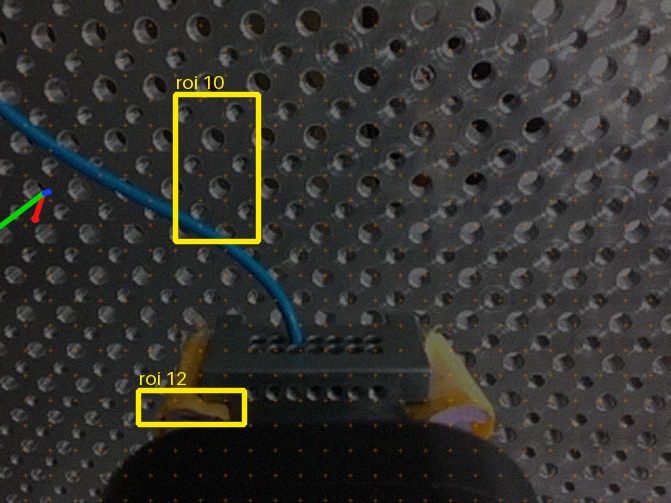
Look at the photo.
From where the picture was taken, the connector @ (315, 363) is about 11.1 cm away.
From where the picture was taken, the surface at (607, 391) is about 27.8 cm away.
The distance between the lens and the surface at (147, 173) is 25.5 cm.
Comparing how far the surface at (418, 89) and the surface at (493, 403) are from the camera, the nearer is the surface at (418, 89).
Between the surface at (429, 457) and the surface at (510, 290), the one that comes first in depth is the surface at (429, 457).
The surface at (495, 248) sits 25.5 cm from the camera.
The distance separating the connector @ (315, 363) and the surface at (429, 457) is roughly 3.7 cm.
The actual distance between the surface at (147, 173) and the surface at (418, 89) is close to 11.2 cm.
